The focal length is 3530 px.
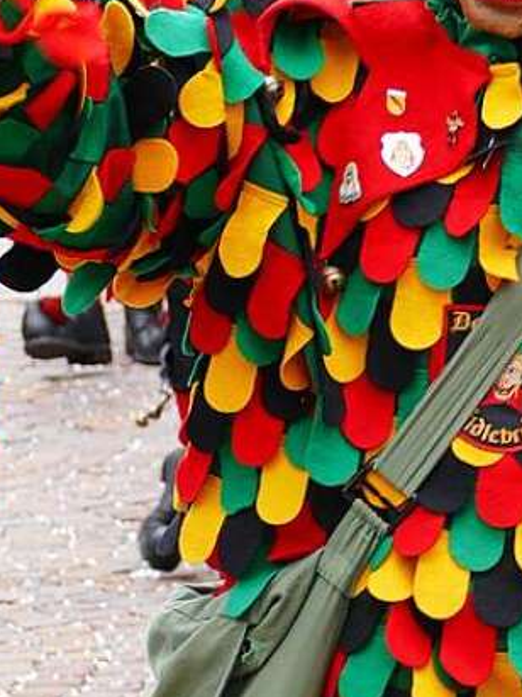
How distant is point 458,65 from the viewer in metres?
3.44

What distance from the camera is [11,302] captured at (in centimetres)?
1181

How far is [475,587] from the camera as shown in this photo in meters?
3.37

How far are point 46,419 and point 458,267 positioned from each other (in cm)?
654

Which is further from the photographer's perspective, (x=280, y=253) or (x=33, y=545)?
(x=33, y=545)

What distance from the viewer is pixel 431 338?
11.2 feet

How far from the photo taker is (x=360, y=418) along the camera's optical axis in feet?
11.3

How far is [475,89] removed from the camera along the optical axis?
3.42 m

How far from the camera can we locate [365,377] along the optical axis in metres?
3.45

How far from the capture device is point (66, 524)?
8692 millimetres

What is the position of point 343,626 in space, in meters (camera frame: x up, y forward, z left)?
(-0.27, 3.42, -0.08)

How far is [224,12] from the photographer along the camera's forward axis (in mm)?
3478

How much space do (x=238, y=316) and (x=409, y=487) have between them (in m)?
0.28

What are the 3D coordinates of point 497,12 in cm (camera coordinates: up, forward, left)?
(32, 339, -23)

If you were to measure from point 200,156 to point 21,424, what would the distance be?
6.43 meters

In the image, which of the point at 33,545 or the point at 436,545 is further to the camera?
the point at 33,545

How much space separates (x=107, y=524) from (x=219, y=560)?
203 inches

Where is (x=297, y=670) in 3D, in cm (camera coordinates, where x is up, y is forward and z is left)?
(-31, 340, -3)

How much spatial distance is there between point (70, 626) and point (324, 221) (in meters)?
4.36

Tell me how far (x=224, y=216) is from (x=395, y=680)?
0.49 m
